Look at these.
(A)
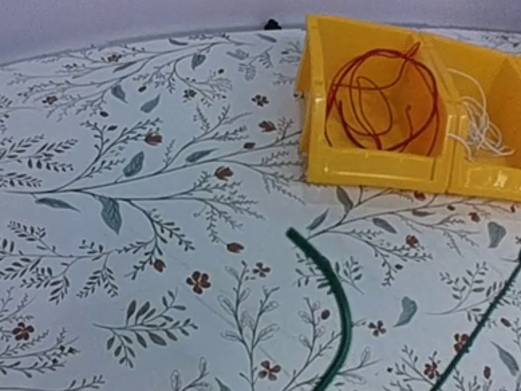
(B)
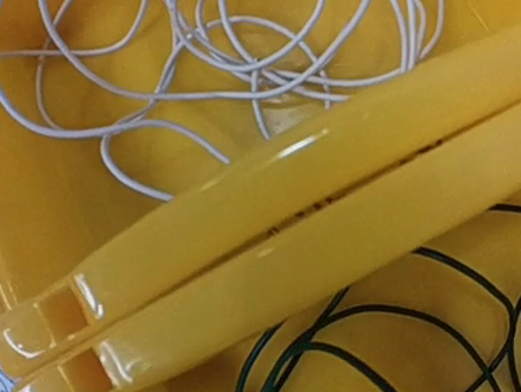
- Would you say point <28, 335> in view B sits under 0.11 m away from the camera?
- yes
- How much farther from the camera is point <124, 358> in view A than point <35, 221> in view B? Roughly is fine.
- 0.14 m
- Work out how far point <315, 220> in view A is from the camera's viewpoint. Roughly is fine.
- 0.36 m
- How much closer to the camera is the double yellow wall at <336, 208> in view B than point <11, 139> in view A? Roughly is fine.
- 0.33 m
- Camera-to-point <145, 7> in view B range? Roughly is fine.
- 0.15 m
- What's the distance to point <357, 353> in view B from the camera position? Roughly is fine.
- 0.13 m
